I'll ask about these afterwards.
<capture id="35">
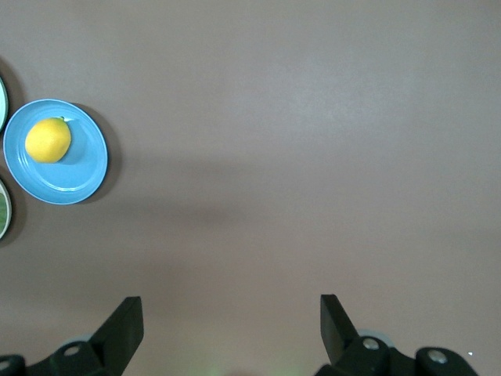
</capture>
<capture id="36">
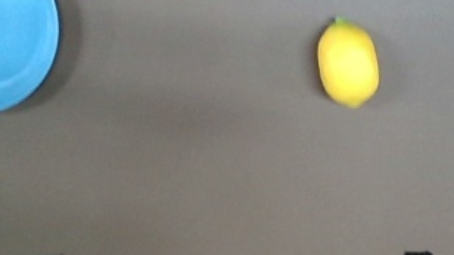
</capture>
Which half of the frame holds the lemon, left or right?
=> right
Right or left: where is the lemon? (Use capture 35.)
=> left
